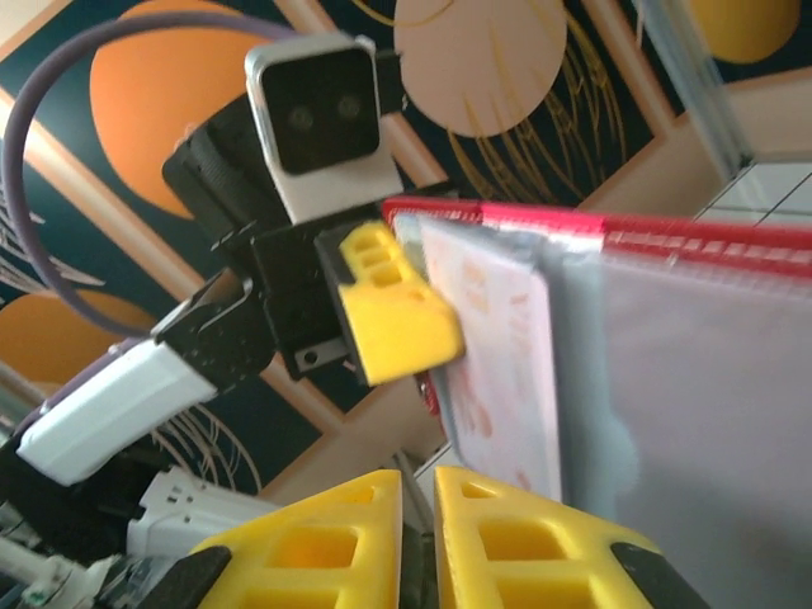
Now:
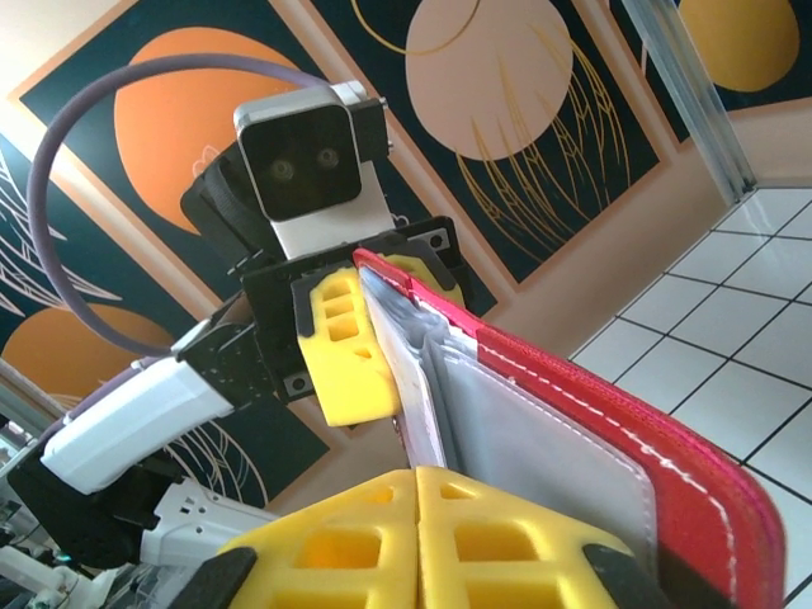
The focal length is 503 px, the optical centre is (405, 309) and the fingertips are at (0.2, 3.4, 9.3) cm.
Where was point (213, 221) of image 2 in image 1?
[197, 192]
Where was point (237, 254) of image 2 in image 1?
[222, 228]
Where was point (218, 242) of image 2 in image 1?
[202, 216]
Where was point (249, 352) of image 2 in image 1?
[232, 332]
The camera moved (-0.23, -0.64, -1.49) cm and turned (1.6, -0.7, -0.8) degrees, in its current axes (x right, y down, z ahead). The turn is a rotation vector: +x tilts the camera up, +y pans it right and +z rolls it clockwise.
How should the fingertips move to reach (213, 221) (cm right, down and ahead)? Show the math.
Match in image 1: (197, 192)
Lens distortion: small
Corrected for the turn = (197, 192) rotated by (-1.6, 0.7, 0.8) degrees = (207, 204)
Disparity in y = 204 - 221 = -17 px
Pixels from centre = 204 - 309 = -105 px
Depth = (focal length * move down - pixels from centre * move ahead) / disparity = (503 * (-0.64) - (-105) * (-1.49)) / (-17) = (-321.92 - 156.45) / (-17) = -478.37 / (-17) = 28.1 cm
Right of the camera = (x - centre x) * depth / focal length = (213 - 405) * 28.1 / 503 = -10.7 cm
Down from the camera = (y - centre y) * depth / focal length = (221 - 309) * 28.1 / 503 = -4.9 cm
Offset = (right, down, depth) - fingertips = (-10.7, -4.9, 28.1) - (0.2, 3.4, 9.3) = (-10.9, -8.3, 18.8) cm
If I closed now, would that point be between the fingertips? no
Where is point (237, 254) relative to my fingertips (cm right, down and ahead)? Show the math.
Match in image 1: (222, 228)
Lens distortion: small
Corrected for the turn = (222, 228) rotated by (-1.6, 0.7, 0.8) degrees = (231, 240)
Disparity in y = 240 - 254 = -14 px
Pixels from centre = 240 - 309 = -69 px
Depth = (focal length * move down - pixels from centre * move ahead) / disparity = (503 * (-0.64) - (-69) * (-1.49)) / (-14) = (-321.92 - 102.81) / (-14) = -424.73 / (-14) = 30.3 cm
Right of the camera = (x - centre x) * depth / focal length = (237 - 405) * 30.3 / 503 = -10.1 cm
Down from the camera = (y - centre y) * depth / focal length = (254 - 309) * 30.3 / 503 = -3.3 cm
Offset = (right, down, depth) - fingertips = (-10.1, -3.3, 30.3) - (0.2, 3.4, 9.3) = (-10.3, -6.7, 21.0) cm
If I closed now, would that point be between the fingertips? no
